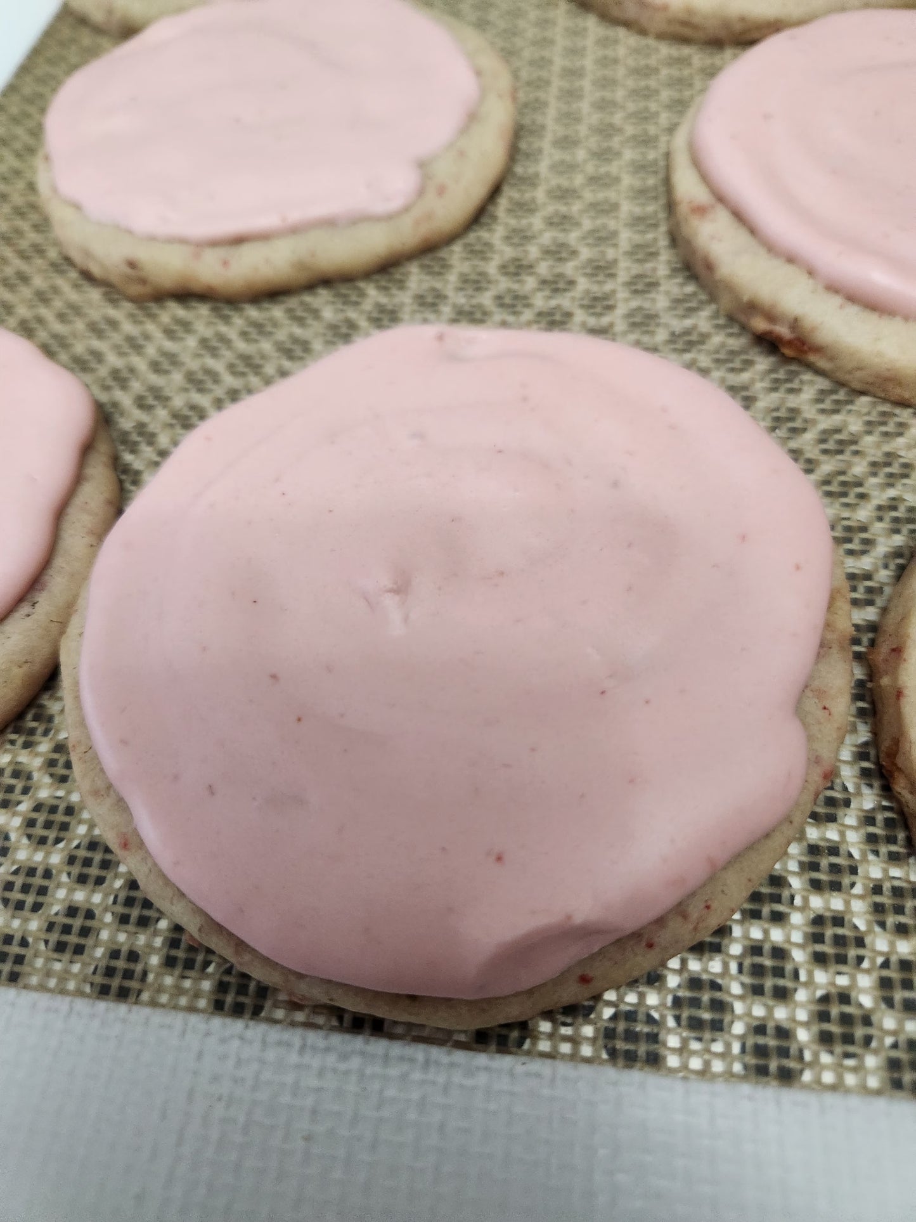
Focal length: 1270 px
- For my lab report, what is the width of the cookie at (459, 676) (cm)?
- about 7.8 centimetres
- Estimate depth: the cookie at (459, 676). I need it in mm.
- about 123 millimetres
